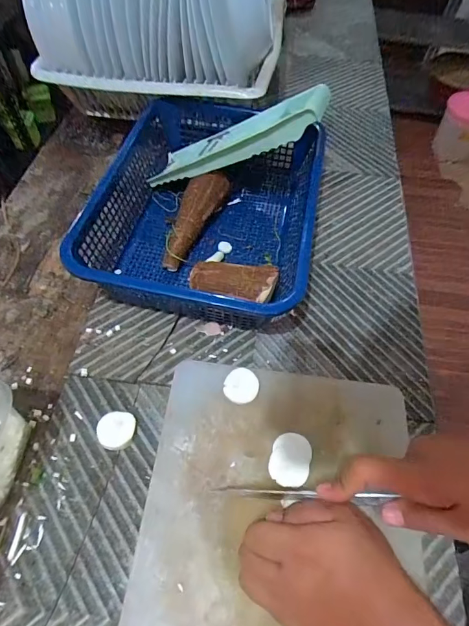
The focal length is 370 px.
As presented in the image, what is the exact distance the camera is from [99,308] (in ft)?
1.46

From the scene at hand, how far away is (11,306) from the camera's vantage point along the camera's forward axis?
0.45m

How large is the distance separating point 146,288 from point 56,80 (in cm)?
39.7

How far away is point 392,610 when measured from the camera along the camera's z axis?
247 millimetres

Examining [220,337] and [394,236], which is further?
[394,236]

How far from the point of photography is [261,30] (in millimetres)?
622

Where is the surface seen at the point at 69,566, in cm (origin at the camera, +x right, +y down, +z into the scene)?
(-14.0, 21.5, 31.3)

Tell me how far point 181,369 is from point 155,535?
157 millimetres

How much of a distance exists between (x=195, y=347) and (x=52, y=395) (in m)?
0.16

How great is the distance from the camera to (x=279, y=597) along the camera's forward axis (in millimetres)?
264

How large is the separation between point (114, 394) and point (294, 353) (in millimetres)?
204

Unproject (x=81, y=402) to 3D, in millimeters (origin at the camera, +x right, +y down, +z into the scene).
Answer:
(-160, 94, 384)

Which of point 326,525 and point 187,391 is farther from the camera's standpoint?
point 187,391

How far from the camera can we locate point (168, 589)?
0.990 feet

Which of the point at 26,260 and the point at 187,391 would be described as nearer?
the point at 187,391

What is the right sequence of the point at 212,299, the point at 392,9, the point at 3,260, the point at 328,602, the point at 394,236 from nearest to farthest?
the point at 328,602 < the point at 212,299 < the point at 3,260 < the point at 394,236 < the point at 392,9

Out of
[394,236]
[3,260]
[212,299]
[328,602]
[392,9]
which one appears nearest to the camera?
[328,602]

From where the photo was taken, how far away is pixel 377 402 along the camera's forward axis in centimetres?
39.7

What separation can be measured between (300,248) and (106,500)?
37.1cm

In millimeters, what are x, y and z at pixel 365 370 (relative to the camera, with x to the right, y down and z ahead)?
(149, 66, 417)

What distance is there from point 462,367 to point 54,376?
1.508ft

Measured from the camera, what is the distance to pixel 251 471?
355 mm

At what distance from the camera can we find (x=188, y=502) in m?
0.34
